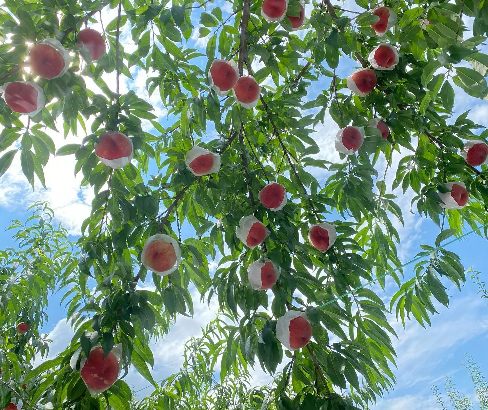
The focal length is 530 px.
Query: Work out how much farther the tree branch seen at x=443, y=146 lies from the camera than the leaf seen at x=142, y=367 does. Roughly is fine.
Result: Roughly 1 foot.
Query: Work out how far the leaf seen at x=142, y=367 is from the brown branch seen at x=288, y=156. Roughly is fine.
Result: Roughly 2 feet.
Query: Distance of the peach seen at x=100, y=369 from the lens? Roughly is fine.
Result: Roughly 3 feet.
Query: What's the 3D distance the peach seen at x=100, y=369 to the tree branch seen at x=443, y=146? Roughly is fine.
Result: Roughly 3 feet.
